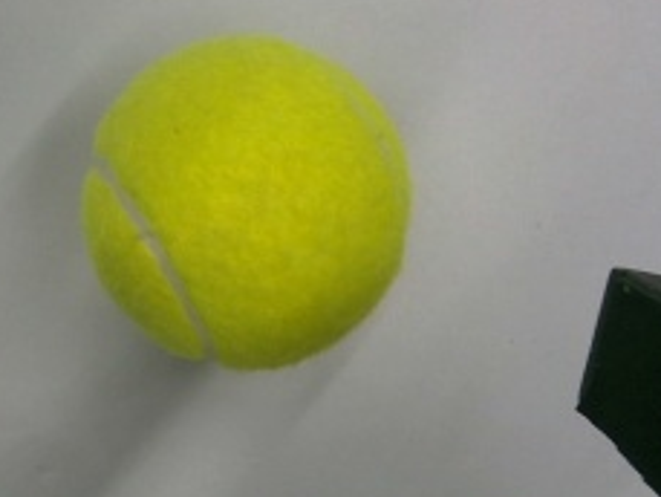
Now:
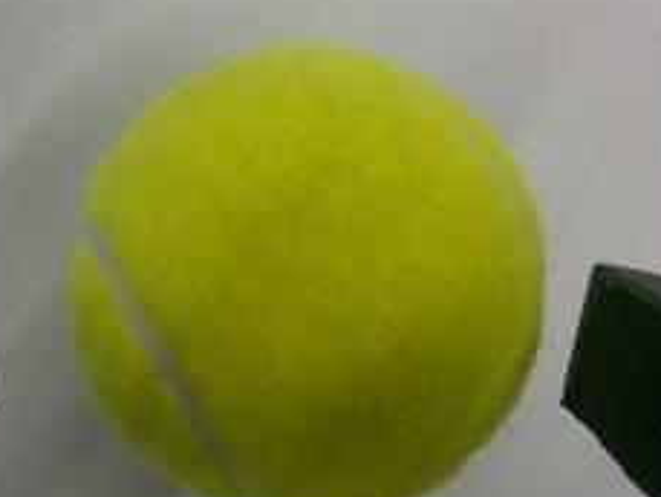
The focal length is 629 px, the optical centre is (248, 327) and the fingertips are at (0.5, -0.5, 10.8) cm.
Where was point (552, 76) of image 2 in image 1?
[443, 67]
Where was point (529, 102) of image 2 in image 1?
[427, 87]
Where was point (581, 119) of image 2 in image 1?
[469, 100]
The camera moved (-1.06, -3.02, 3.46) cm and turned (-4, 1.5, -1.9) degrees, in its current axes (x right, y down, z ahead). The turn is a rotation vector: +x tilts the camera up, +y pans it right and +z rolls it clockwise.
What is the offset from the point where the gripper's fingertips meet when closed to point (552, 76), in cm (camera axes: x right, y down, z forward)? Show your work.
Match in image 1: (443, 67)
Lens distortion: small
Corrected for the turn = (443, 67) rotated by (4, -1.5, 1.9) degrees = (440, 23)
Shift in x = 440 - 552 = -112 px
Pixels from centre = 440 - 248 = 192 px
Depth = (focal length · move right - pixels from centre · move ahead) / shift = (629 · (-1.06) - 192 · 3.46) / (-112) = (-666.74 - 664.32) / (-112) = -1331.06 / (-112) = 11.9 cm
Right of the camera = (x - centre x) · depth / focal length = (552 - 248) · 11.9 / 629 = 5.8 cm
Down from the camera = (y - centre y) · depth / focal length = (76 - 327) · 11.9 / 629 = -4.7 cm
From the fingertips = (right, down, depth) - fingertips = (5.8, -4.7, 11.9) - (0.5, -0.5, 10.8) = (5.3, -4.2, 1.1) cm
Between the fingers? no
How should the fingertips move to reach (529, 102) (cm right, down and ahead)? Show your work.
Match in image 1: (427, 87)
Lens distortion: small
Corrected for the turn = (427, 87) rotated by (4, -1.5, 1.9) degrees = (423, 43)
Shift in x = 423 - 529 = -106 px
Pixels from centre = 423 - 248 = 175 px
Depth = (focal length · move right - pixels from centre · move ahead) / shift = (629 · (-1.06) - 175 · 3.46) / (-106) = (-666.74 - 605.5) / (-106) = -1272.24 / (-106) = 12.0 cm
Right of the camera = (x - centre x) · depth / focal length = (529 - 248) · 12.0 / 629 = 5.4 cm
Down from the camera = (y - centre y) · depth / focal length = (102 - 327) · 12.0 / 629 = -4.3 cm
From the fingertips = (right, down, depth) - fingertips = (5.4, -4.3, 12.0) - (0.5, -0.5, 10.8) = (4.9, -3.8, 1.2) cm
Between the fingers? no
